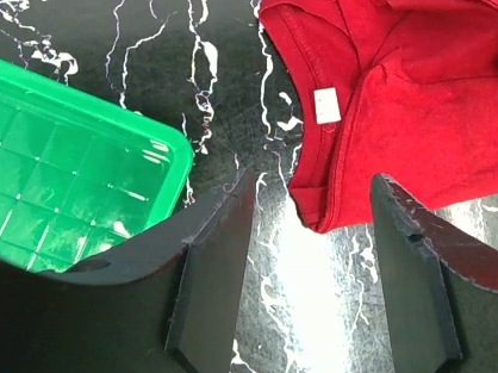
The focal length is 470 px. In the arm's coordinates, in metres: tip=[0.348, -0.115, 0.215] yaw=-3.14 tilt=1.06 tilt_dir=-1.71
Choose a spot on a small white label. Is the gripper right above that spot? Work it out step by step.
Small white label: pixel (328, 106)
Going straight down, the gripper lands at: (247, 197)
Gap right in the image ≈ 0.057 m
Gap up in the image ≈ 0.070 m
Image right, in the arm's axes = (cos(yaw), sin(yaw)) = (cos(-3.14), sin(-3.14)) = (-1.000, -0.002)
Image up, in the arm's axes = (-sin(yaw), cos(yaw)) = (0.002, -1.000)
Move = gap right × image right + gap up × image up = 0.057 × (-1.000, -0.002) + 0.070 × (0.002, -1.000) = (-0.057, -0.070) m
Goal = tip + move = (0.348, -0.115) + (-0.057, -0.070) = (0.291, -0.185) m
Distance to move = √((-0.057)² + (-0.070)²) = 0.090 m
Lined up (within 0.02 m)? 0.090 ≥ 0.02, so no
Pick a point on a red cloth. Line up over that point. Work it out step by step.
Red cloth: pixel (415, 13)
Going straight down, the gripper lands at: (247, 197)
Gap right in the image ≈ 0.130 m
Gap up in the image ≈ 0.152 m
Image right, in the arm's axes = (cos(yaw), sin(yaw)) = (cos(-3.14), sin(-3.14)) = (-1.000, -0.002)
Image up, in the arm's axes = (-sin(yaw), cos(yaw)) = (0.002, -1.000)
Move = gap right × image right + gap up × image up = 0.130 × (-1.000, -0.002) + 0.152 × (0.002, -1.000) = (-0.130, -0.152) m
Goal = tip + move = (0.348, -0.115) + (-0.130, -0.152) = (0.218, -0.267) m
Distance to move = √((-0.130)² + (-0.152)²) = 0.200 m
Lined up before moving (within 0.02 m)? 0.200 ≥ 0.02, so no
